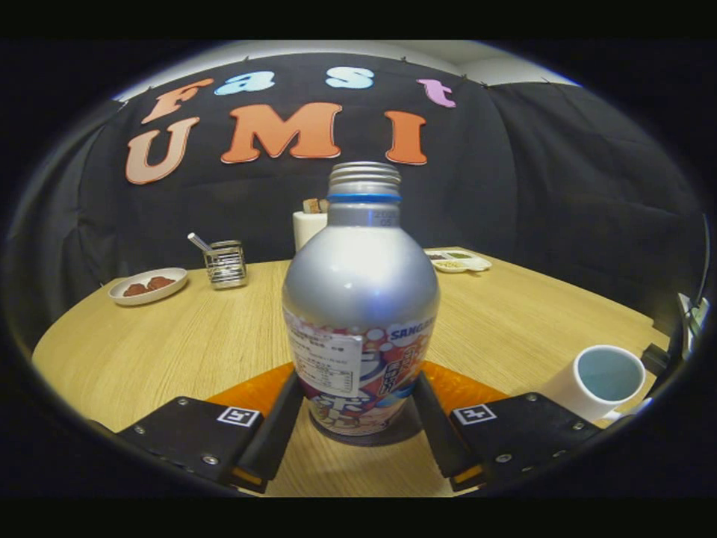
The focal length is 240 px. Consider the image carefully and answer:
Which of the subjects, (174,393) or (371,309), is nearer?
(371,309)

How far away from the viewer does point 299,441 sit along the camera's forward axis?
0.117m

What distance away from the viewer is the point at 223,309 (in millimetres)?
316

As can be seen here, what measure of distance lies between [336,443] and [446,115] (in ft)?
2.956

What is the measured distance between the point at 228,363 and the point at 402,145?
713 mm

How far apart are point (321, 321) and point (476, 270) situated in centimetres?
45.5

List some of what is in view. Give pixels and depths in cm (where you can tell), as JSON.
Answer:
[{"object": "white cup", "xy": [601, 381]}, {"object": "uncapped silver aluminium juice bottle", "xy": [361, 314], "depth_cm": 7.7}]

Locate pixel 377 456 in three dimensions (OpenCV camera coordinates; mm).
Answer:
(13, 129, 105)

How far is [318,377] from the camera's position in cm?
9.3

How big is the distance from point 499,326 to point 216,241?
0.672 meters

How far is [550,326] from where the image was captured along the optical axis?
0.240m

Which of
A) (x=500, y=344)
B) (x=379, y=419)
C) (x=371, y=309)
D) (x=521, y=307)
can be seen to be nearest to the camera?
(x=371, y=309)

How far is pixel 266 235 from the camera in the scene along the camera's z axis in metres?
0.619

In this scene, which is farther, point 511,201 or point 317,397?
point 511,201

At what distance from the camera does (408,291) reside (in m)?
0.081

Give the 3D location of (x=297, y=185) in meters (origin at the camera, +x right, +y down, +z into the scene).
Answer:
(-0.157, -0.253, 0.596)

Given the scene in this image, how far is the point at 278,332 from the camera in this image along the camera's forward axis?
25.5 centimetres

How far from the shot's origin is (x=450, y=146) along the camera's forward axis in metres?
0.646
